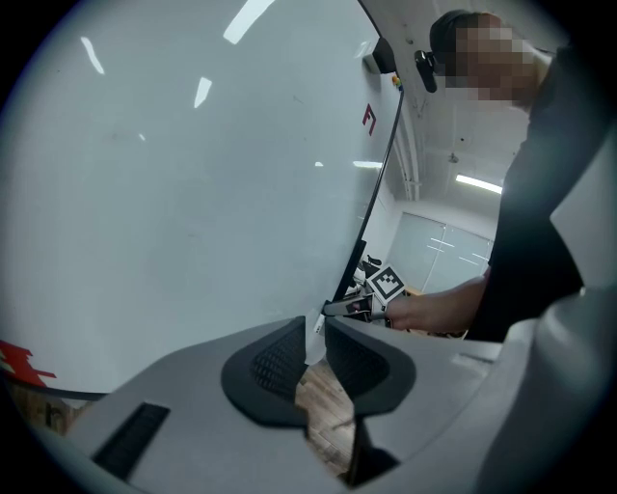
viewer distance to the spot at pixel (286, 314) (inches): 10
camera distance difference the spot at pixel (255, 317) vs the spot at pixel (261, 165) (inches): 3
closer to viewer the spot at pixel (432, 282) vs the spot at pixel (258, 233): spot at pixel (258, 233)
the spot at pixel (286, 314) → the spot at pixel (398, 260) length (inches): 145
